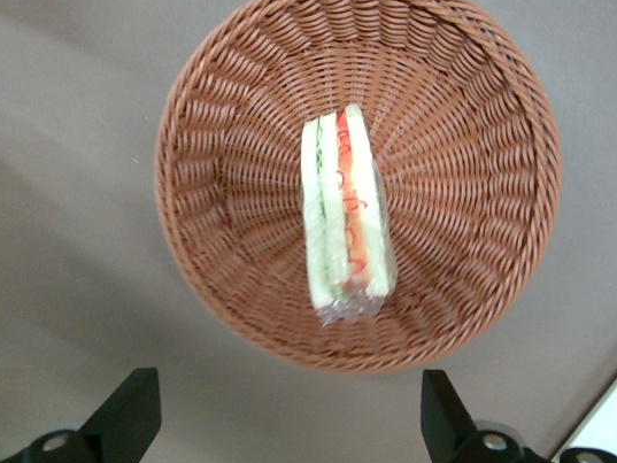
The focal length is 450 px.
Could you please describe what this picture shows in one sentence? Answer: A wrapped sandwich with white bread and red, orange and green filling lies in a round woven basket on a grey surface, with two black gripper fingers at the bottom edge of the view.
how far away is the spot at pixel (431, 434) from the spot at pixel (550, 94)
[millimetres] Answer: 303 mm
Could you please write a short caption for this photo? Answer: A wrapped sandwich sits in a round wicker basket below a robot gripper.
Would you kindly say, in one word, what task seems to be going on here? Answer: Grasping
